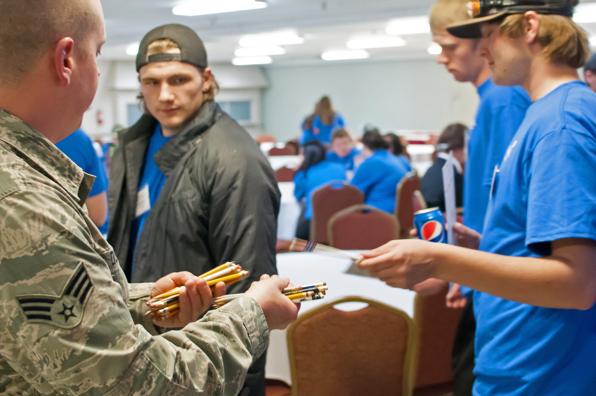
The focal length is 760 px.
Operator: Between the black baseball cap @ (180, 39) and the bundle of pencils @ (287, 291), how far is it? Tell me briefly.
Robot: Around 0.78 meters, point to point.
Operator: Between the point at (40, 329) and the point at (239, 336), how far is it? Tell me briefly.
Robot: Around 0.30 meters, point to point.
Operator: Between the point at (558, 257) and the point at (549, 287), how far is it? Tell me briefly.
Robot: Around 0.06 meters, point to point.
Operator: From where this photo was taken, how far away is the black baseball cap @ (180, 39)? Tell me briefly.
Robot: Roughly 1.81 meters.
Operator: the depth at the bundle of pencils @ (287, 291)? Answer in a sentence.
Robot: I'd estimate 1.31 meters.
